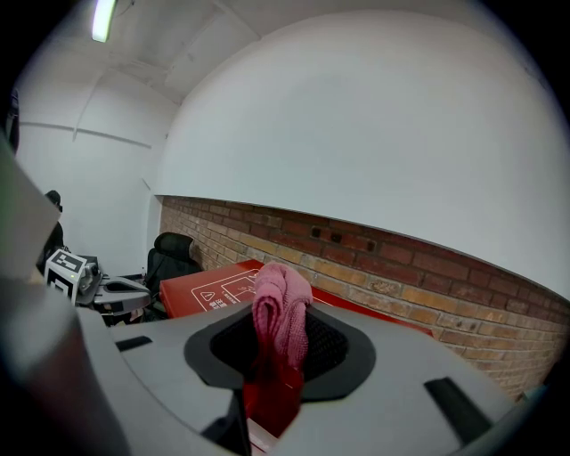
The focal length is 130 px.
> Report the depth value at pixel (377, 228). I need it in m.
0.293m
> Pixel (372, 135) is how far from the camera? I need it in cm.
27.8cm
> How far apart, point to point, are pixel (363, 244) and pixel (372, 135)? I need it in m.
0.330m
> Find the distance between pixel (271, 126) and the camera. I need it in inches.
17.2in
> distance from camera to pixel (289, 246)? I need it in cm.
54.8cm
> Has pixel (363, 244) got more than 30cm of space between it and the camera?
Yes
